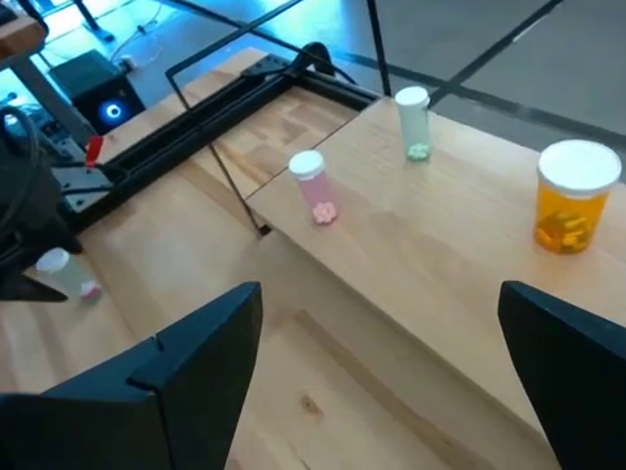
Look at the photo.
Which is the far one, the surface at (367, 342) or the surface at (471, 52)? Reply in plain English.

The surface at (471, 52) is further away.

The surface at (384, 329) — depth? Reply in plain English.

Depth: 32.9 cm.

what is distance of the surface at (380, 256) to the camera
Reply in plain English.

It's 31.9 cm away.

